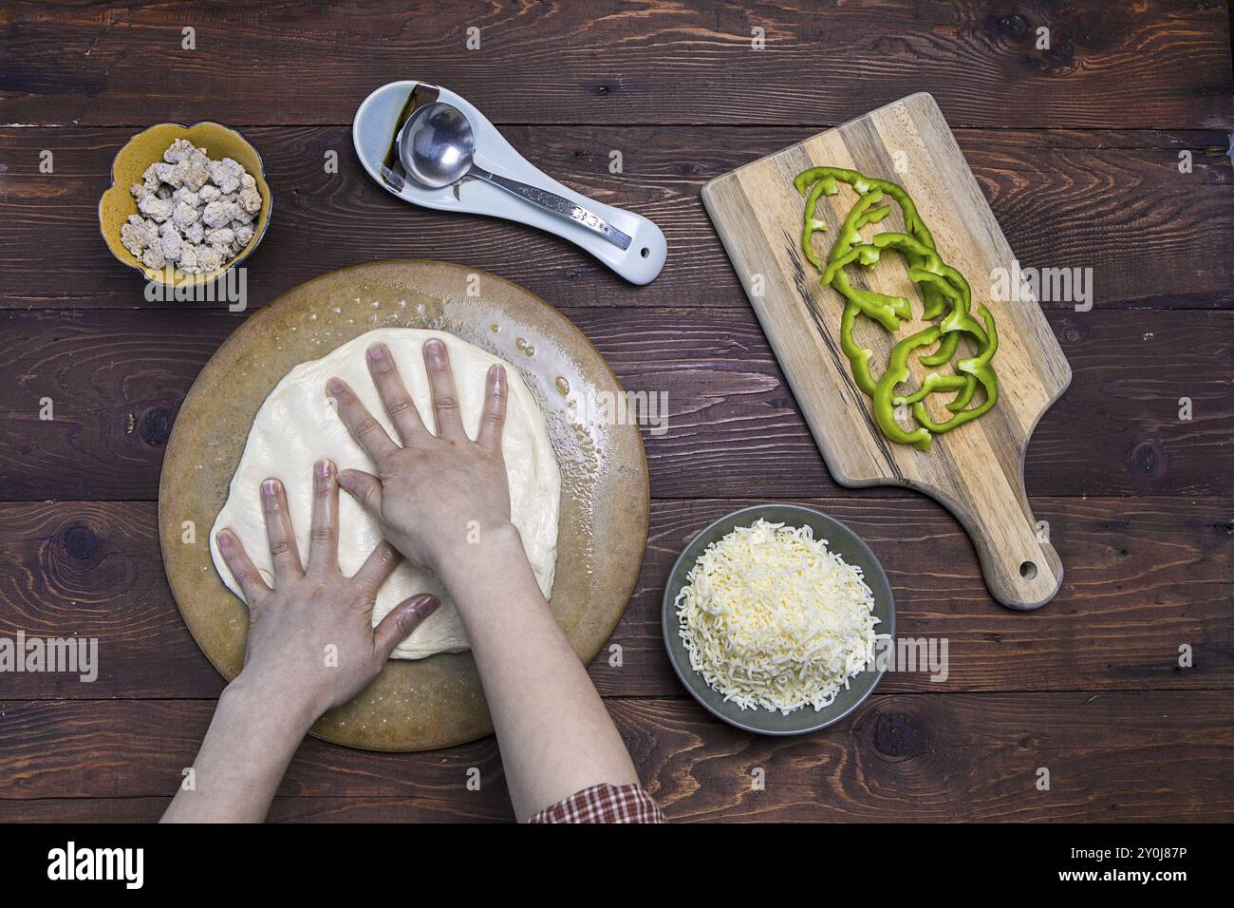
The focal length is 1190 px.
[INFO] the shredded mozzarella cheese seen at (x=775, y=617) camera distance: 87.5 cm
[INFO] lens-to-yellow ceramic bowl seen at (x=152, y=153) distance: 91.9 cm
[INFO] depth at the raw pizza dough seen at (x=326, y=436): 89.9 cm
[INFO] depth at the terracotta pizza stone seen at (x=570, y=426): 93.5 cm
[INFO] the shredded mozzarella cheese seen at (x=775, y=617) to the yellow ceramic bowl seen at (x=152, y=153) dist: 59.4 cm
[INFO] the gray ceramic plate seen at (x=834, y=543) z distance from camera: 92.3 cm
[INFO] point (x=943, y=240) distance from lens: 97.4 cm
